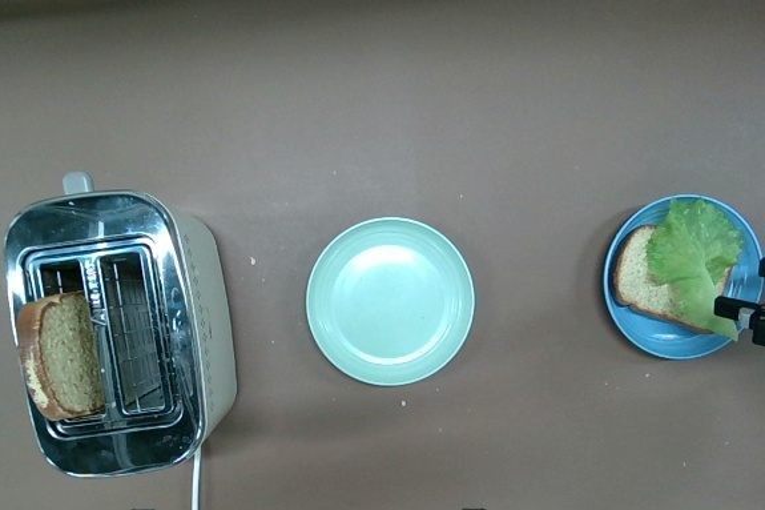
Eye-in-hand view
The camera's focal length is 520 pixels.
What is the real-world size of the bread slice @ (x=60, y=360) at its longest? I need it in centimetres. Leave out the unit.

10.1

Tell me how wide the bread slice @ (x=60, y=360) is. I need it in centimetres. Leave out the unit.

6.3

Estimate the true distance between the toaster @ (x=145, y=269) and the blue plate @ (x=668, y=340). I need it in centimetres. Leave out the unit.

60.6

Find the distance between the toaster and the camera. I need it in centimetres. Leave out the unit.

43.7

